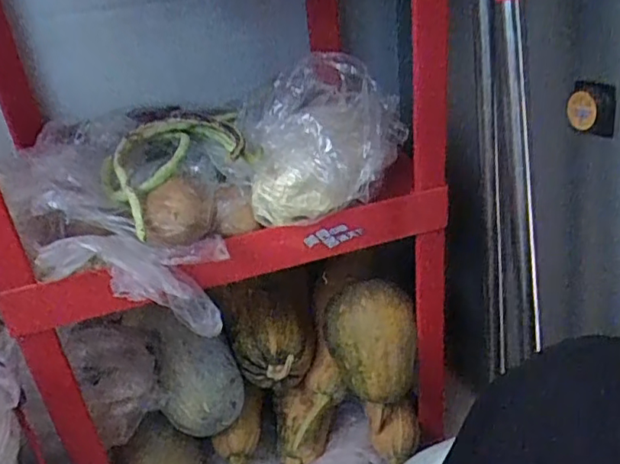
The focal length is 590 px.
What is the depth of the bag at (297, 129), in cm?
64.4
